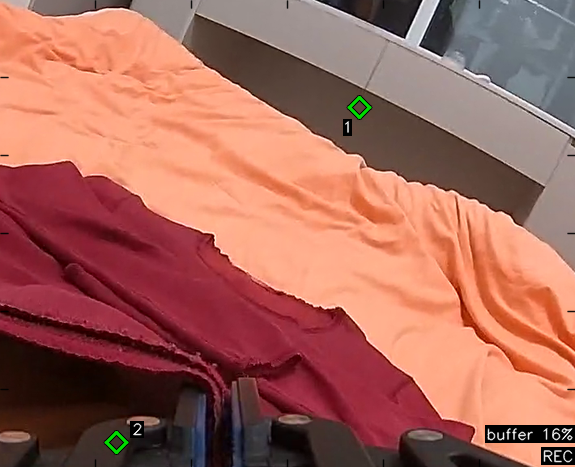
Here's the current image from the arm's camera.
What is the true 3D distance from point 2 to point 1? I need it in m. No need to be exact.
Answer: 2.1
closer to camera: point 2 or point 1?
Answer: point 2
